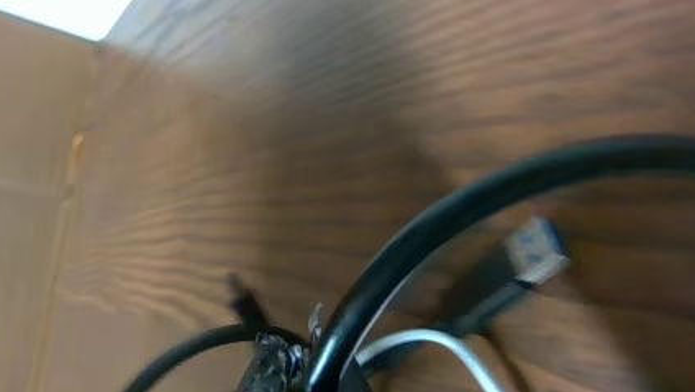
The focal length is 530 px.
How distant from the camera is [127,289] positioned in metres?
0.40

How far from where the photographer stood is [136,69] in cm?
50.1

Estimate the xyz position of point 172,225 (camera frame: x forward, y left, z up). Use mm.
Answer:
(347, 118, -20)

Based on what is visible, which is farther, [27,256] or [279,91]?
[27,256]

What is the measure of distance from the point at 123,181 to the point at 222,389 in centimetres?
27.5

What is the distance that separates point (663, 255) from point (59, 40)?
76.1 cm

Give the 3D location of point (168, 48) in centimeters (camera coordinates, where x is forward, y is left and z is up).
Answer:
(43.4, 15.2, 12.5)

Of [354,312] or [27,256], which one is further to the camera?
[27,256]

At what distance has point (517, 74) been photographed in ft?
0.52

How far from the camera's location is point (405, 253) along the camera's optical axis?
8.5 centimetres

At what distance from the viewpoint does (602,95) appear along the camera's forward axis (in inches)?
5.40

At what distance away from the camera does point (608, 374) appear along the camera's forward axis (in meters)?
0.12

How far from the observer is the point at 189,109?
363mm

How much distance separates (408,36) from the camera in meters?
0.20

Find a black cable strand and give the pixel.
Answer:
(428,250)

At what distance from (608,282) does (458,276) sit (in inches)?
1.67

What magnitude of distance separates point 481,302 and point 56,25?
0.72 m

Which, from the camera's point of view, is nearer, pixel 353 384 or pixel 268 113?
pixel 353 384
